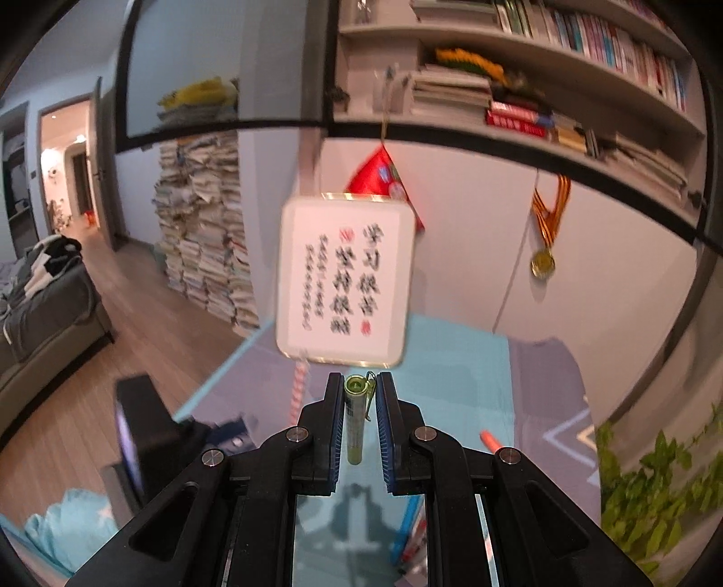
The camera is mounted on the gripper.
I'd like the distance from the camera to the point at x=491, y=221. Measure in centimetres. Roughly 53.0 cm from the viewpoint.
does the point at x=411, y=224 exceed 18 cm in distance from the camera Yes
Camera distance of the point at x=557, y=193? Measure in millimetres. Roughly 430 mm from the viewpoint.
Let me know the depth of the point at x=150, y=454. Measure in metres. Looks like 0.092 m.
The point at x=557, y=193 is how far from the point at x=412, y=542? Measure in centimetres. Close to 63.1 cm.
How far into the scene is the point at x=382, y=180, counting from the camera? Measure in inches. It's roughly 20.3 in from the lens.
